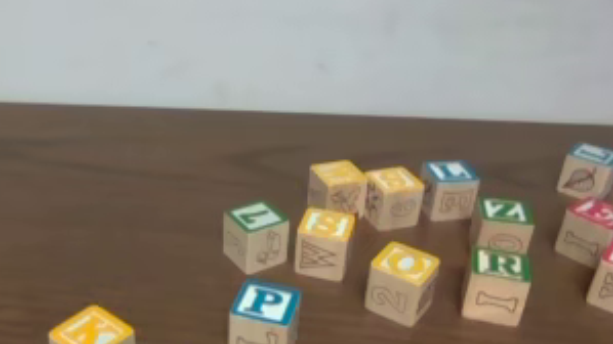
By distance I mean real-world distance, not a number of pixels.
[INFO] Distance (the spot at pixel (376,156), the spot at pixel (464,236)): 12.1 centimeters
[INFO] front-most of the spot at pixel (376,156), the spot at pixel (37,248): The spot at pixel (37,248)
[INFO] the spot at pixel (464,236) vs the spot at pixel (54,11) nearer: The spot at pixel (464,236)
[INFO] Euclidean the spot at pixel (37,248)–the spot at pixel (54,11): 26.4 centimeters
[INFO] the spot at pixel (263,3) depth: 58.3 centimeters
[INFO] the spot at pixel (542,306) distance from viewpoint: 39.9 centimeters
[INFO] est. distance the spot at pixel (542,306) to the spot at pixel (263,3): 33.5 centimeters
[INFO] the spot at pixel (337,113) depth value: 63.0 centimeters
